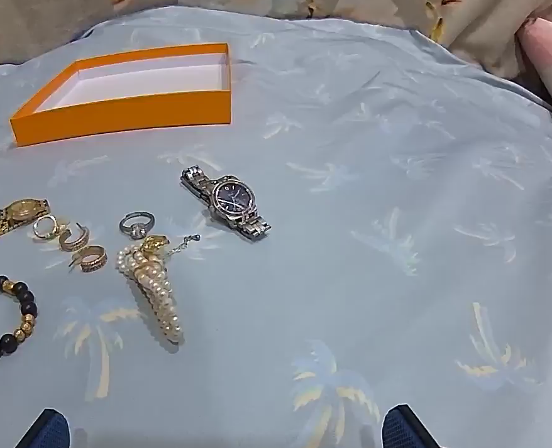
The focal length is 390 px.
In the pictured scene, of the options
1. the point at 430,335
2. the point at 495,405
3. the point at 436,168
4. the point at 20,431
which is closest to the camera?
the point at 20,431

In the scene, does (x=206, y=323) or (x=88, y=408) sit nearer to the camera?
(x=88, y=408)

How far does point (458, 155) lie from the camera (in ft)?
1.072

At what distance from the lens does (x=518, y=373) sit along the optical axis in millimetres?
143

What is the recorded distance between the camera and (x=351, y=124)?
34.4cm

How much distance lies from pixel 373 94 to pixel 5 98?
0.462 m

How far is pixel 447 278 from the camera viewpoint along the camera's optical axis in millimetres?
192

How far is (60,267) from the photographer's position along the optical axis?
0.180 metres

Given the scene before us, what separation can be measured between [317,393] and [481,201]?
0.207 meters

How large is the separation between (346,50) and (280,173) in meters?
0.332

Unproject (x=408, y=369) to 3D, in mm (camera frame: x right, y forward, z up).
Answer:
(56, 146, -57)

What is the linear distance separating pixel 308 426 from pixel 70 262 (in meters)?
0.144

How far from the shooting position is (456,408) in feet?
0.429

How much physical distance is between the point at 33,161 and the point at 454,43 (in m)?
0.672

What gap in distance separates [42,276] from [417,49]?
663 mm

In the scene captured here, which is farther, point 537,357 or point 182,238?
point 182,238

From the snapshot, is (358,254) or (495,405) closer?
(495,405)

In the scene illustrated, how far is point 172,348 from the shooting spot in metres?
0.147

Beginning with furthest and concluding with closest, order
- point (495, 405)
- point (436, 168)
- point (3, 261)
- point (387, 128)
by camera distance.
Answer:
point (387, 128) > point (436, 168) > point (3, 261) > point (495, 405)

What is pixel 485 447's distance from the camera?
0.379ft

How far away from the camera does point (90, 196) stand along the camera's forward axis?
0.774 ft

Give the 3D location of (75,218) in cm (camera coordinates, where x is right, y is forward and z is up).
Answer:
(-12.0, 21.5, 0.8)

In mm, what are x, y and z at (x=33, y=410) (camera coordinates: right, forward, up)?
(-93, 115, -68)
